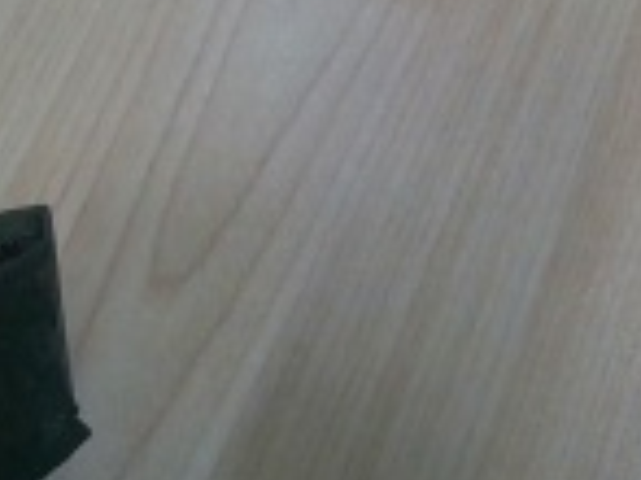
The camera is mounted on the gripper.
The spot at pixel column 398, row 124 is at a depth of thirteen centimetres.
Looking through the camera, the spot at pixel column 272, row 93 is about thirteen centimetres away.
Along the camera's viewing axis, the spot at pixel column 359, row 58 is thirteen centimetres out.
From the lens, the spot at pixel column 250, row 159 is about thirteen centimetres away.
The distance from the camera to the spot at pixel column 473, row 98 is thirteen centimetres.
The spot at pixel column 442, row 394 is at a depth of eleven centimetres.
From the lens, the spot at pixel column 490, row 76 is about thirteen centimetres away.
